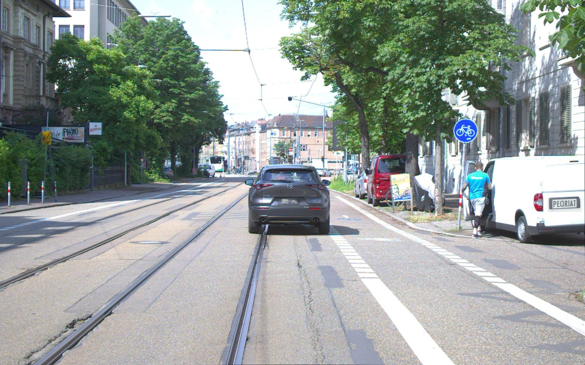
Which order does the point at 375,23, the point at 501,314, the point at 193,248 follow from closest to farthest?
the point at 501,314
the point at 193,248
the point at 375,23

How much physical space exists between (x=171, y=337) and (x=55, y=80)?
229 ft

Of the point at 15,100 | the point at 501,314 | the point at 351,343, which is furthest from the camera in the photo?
the point at 15,100

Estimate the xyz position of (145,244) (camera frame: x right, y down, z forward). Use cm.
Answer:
(-268, 121, 1931)

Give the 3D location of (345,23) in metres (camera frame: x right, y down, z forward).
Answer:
(1.76, -4.99, 33.68)

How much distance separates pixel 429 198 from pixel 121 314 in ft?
82.0

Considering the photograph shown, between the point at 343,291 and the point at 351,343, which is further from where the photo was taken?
the point at 343,291

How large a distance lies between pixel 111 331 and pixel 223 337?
3.72ft

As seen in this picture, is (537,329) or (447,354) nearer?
(447,354)

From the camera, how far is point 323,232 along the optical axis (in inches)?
918

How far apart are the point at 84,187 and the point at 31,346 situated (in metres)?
49.3

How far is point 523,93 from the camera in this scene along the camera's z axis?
1516 inches

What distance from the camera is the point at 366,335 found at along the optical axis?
929 centimetres

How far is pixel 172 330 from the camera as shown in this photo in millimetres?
9503

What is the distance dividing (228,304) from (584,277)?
6.13 metres

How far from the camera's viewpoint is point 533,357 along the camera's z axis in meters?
8.48

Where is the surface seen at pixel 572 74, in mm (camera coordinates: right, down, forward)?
(8601, -3167, 31879)

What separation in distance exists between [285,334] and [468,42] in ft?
84.7

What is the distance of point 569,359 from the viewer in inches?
333

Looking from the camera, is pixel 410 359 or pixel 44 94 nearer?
pixel 410 359

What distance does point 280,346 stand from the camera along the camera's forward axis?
8.77m

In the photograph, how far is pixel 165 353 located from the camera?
27.2 ft

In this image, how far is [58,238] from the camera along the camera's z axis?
21.2 m
